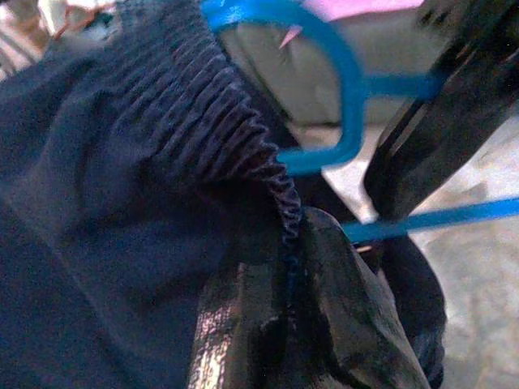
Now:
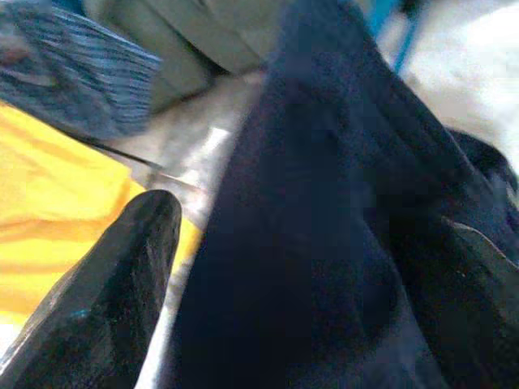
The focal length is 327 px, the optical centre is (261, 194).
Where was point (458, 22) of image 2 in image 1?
out of view
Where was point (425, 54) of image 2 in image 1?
[502, 168]
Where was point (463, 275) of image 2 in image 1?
on the gripper
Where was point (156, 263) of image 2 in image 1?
on the gripper
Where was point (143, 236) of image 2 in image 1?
on the gripper
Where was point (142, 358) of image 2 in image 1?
on the gripper
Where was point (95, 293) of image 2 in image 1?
on the gripper
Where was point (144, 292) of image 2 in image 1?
on the gripper
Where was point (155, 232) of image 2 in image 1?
on the gripper
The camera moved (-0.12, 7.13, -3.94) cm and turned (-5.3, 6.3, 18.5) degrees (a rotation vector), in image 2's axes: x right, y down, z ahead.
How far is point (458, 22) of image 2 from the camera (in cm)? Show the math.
Match in image 1: out of view, so can't triangulate
Estimated depth: about 88.2 cm
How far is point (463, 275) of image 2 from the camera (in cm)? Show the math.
Match in image 1: it moves with the camera, so can't triangulate
Estimated depth: about 6.8 cm
